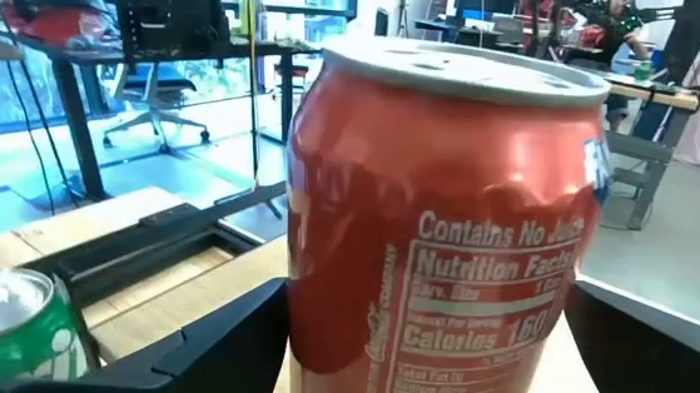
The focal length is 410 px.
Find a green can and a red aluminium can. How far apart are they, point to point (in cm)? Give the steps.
Green can: at (38, 348), depth: about 19.3 cm
Red aluminium can: at (450, 174), depth: about 6.2 cm
Offset across the image: about 19.4 cm
Depth offset = 19.3 - 6.2 = 13.1 cm
Distance = sqrt(offset across the image^2 + depth offset^2) = sqrt(19.4^2 + 13.1^2) = 23.4 cm
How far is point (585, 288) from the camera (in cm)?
9.9
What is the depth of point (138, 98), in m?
2.51
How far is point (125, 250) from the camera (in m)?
0.42
